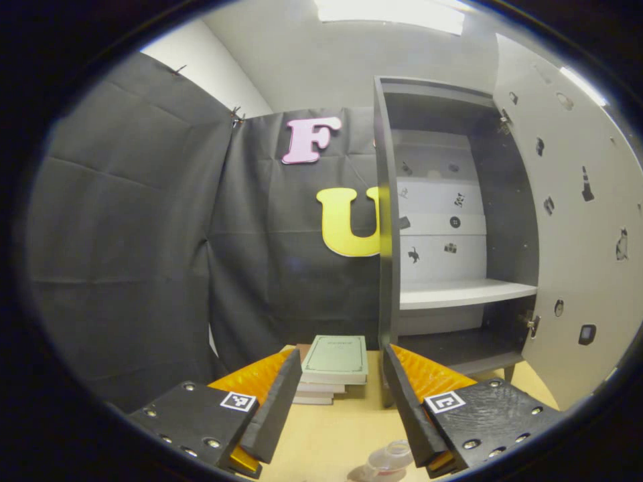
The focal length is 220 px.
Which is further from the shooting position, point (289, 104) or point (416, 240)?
point (289, 104)

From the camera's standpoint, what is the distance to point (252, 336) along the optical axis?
89.5 centimetres

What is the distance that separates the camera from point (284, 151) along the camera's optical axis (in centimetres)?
99.2

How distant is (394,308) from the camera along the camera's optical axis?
0.34 m

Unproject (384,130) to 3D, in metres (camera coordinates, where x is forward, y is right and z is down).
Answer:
(0.380, 0.127, -0.267)

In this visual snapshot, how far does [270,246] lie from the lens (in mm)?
922

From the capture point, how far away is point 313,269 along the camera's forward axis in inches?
34.53

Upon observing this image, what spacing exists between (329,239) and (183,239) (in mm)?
634

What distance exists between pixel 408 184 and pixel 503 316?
591mm

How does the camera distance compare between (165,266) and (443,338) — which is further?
(165,266)

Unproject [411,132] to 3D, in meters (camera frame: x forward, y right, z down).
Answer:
(0.687, 0.343, -0.492)

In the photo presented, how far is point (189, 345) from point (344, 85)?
9.558ft

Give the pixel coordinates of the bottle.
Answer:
(388, 460)

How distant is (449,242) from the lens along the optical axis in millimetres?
615

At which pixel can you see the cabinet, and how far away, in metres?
[444,227], 0.623 metres

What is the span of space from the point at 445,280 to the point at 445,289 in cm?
17.0

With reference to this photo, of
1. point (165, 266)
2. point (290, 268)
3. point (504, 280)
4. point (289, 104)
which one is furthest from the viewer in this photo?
point (289, 104)

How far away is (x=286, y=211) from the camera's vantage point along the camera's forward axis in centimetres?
93.4

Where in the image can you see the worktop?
(330, 435)

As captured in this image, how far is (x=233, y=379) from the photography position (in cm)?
8.9
